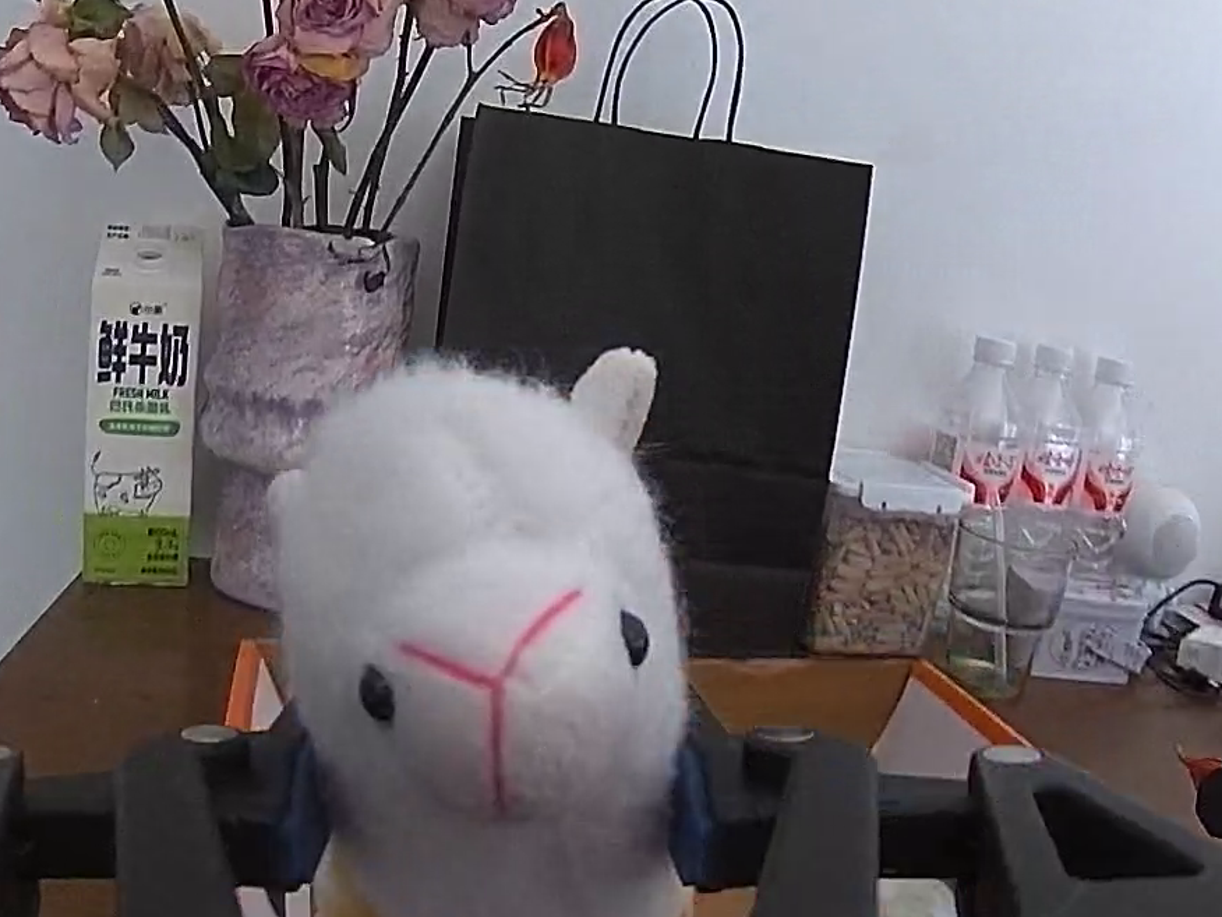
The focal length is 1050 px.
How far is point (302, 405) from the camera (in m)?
0.614
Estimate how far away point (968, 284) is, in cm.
74.3
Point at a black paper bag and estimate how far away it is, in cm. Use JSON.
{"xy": [714, 256], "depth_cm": 62.7}
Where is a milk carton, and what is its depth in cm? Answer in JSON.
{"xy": [141, 413], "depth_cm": 63.7}
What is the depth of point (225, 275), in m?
0.623
